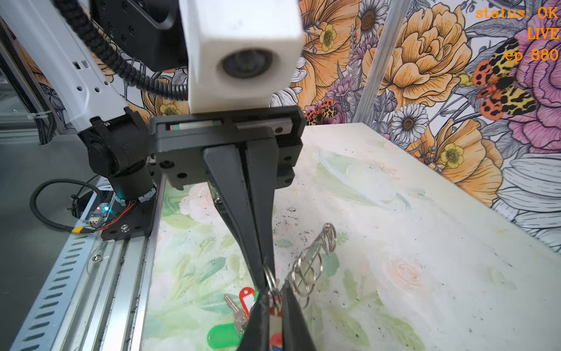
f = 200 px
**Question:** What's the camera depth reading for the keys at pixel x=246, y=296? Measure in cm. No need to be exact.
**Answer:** 27 centimetres.

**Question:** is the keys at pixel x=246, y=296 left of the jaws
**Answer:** Yes.

